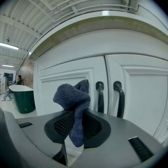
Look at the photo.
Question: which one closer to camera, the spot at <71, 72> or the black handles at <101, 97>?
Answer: The black handles at <101, 97>

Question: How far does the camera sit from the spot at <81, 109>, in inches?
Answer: ~3.7 inches

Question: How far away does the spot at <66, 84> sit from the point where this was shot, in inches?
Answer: ~3.6 inches

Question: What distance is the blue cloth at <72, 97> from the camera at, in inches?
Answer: ~3.3 inches

